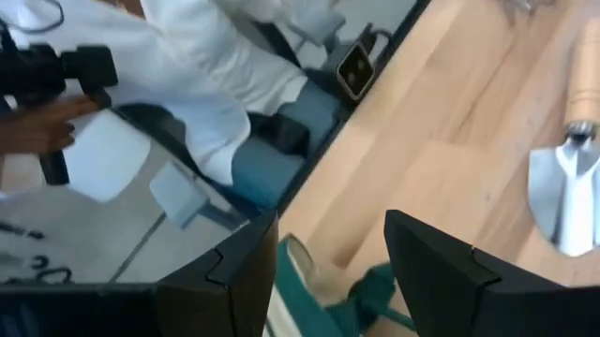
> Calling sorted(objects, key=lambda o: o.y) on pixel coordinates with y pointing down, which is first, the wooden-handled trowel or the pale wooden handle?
the pale wooden handle
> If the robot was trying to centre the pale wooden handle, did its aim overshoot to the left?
yes
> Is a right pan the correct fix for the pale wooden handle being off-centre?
yes
